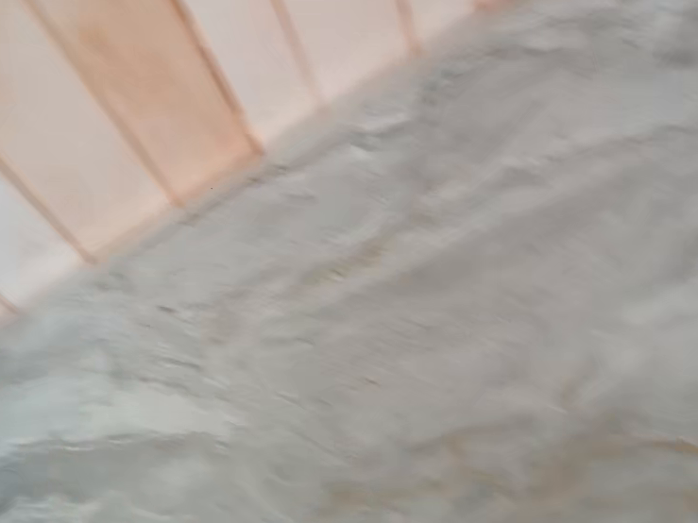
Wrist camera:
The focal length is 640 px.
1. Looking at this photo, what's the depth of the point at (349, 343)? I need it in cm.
about 28.6 centimeters
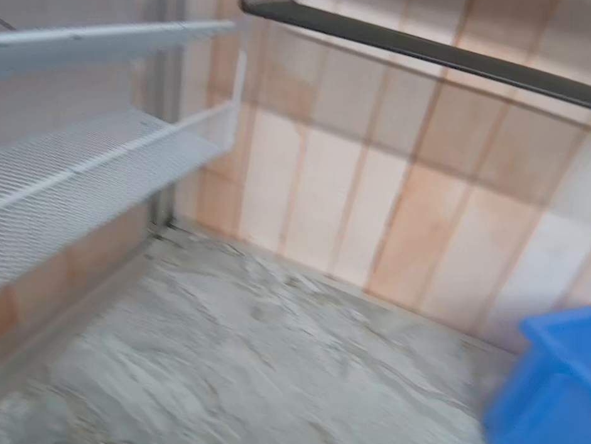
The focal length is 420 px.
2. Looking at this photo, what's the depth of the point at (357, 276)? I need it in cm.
about 51.9 centimeters
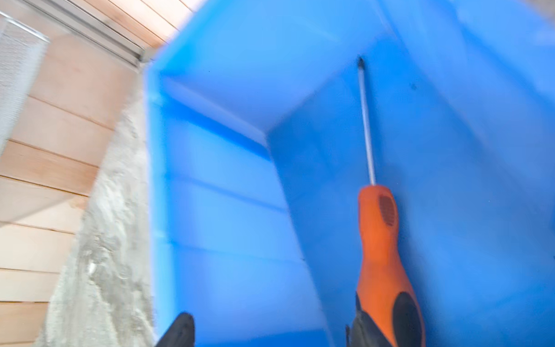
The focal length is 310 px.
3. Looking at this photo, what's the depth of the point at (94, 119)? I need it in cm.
about 54.5 centimeters
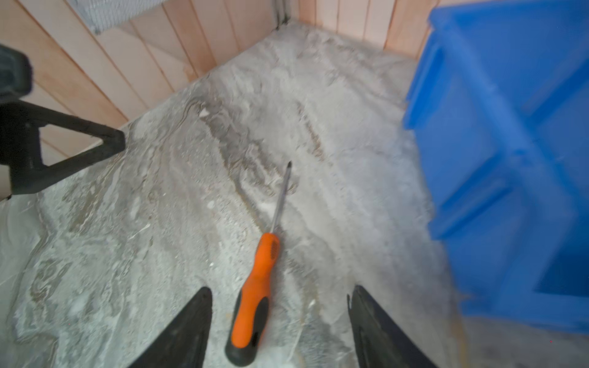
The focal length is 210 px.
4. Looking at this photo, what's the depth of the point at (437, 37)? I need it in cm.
about 18.3 centimeters
